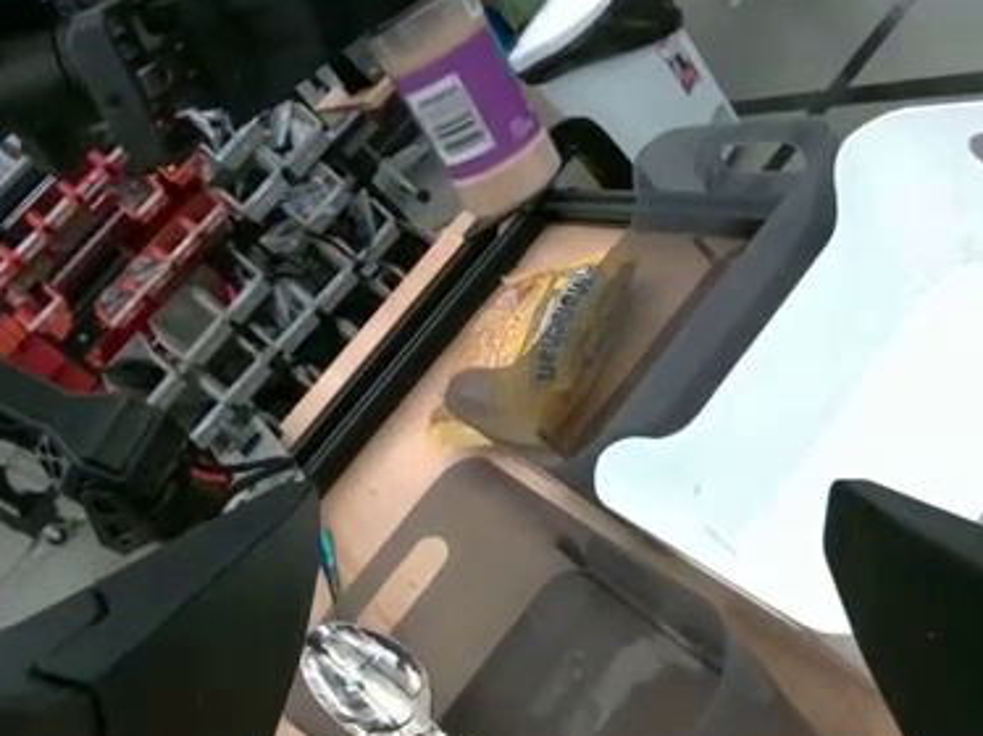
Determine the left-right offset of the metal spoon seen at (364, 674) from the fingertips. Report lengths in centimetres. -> Left by 6.3 centimetres.
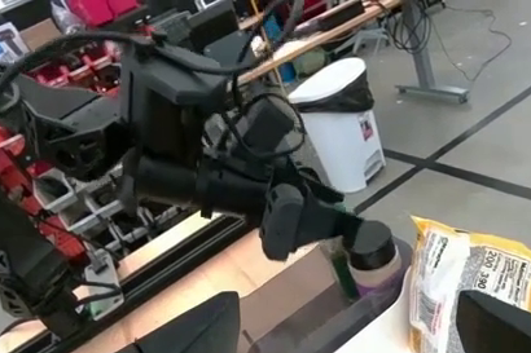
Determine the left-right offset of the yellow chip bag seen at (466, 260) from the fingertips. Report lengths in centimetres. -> Right by 10.7 centimetres.
